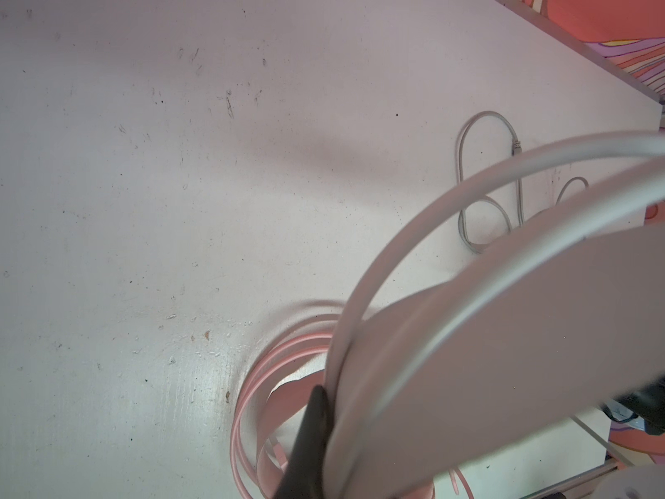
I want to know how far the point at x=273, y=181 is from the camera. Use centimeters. 27.4
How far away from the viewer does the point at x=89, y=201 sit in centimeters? 21.9
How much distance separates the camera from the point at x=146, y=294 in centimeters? 24.2
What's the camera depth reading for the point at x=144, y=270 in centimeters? 23.9
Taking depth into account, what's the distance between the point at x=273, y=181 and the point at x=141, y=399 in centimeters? 21.9
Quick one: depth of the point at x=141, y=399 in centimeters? 24.9
